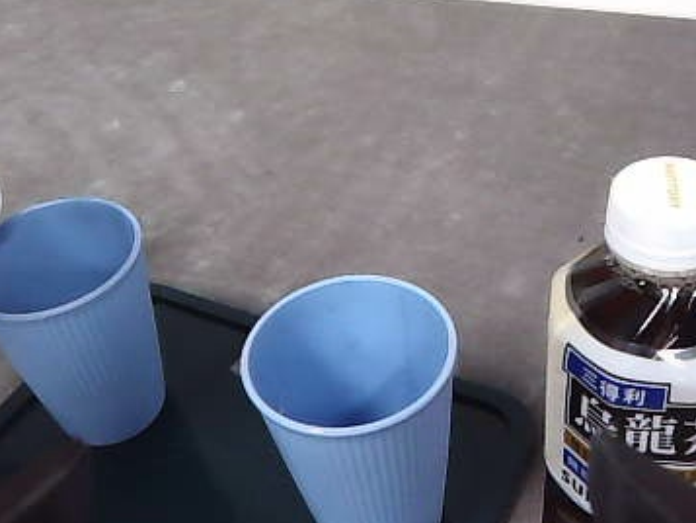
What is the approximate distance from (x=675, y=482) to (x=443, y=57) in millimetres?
633

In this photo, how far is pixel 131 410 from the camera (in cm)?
43.4

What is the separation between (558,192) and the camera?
564mm

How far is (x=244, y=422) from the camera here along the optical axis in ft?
1.467

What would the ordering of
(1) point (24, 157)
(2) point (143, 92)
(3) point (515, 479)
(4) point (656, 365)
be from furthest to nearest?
1. (2) point (143, 92)
2. (1) point (24, 157)
3. (3) point (515, 479)
4. (4) point (656, 365)

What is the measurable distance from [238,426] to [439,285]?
0.478ft

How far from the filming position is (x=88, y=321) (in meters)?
0.381

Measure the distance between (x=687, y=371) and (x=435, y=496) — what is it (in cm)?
15.4

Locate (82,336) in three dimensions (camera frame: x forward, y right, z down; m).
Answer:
(0.385, -0.116, 0.033)

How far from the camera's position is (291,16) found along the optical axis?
79.2 centimetres

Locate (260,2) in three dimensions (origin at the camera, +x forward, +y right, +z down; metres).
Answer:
(0.821, -0.082, -0.242)

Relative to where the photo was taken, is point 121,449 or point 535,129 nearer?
point 121,449

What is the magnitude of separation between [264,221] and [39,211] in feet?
0.579

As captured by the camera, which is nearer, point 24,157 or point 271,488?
point 271,488

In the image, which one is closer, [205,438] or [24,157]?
[205,438]

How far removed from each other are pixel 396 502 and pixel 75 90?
52.1cm

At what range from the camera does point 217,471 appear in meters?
0.426

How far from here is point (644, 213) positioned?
232 mm

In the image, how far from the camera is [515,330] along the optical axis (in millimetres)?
479

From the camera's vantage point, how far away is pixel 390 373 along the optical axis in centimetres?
37.9

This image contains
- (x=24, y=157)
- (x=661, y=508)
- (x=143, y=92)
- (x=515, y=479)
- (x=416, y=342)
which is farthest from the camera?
(x=143, y=92)

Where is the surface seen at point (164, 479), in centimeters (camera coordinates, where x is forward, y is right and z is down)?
(42.6, -8.9, 10.5)
